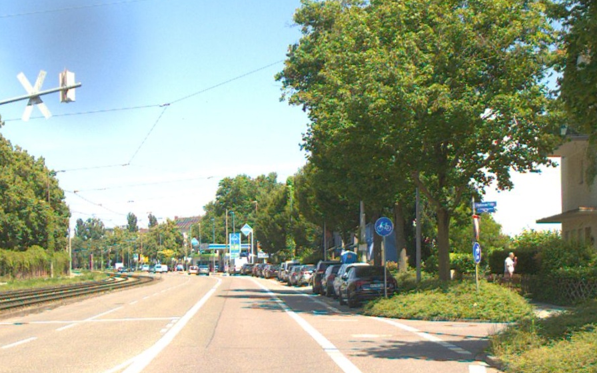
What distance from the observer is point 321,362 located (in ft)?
56.4

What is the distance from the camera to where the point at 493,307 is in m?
31.4

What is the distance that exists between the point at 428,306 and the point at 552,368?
1781cm

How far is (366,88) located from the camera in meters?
33.9

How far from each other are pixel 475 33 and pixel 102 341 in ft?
60.2

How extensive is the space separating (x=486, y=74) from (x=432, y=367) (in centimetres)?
2291

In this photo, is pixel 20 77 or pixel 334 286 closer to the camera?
pixel 20 77

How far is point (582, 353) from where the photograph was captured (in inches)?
587

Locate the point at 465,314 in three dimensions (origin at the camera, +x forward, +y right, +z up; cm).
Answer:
(3149, 489, -358)

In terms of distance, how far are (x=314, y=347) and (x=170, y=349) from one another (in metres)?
2.77

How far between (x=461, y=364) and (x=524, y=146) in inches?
797

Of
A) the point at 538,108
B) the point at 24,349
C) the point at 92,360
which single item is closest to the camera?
the point at 92,360

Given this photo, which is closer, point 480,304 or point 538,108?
point 480,304

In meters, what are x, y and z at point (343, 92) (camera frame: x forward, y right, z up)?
(33.20, 1.38, 2.72)

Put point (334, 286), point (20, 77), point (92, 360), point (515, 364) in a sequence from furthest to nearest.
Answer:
1. point (334, 286)
2. point (20, 77)
3. point (92, 360)
4. point (515, 364)

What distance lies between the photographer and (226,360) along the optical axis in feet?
57.0

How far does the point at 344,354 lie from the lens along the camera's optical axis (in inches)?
738

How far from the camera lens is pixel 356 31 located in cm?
3476

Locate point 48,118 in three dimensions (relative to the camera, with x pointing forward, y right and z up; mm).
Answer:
(27980, -6513, 1678)

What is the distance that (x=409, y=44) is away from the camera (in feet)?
109

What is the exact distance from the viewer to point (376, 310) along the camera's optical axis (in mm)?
34113

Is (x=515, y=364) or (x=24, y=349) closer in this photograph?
(x=515, y=364)

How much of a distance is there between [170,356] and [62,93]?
1215cm
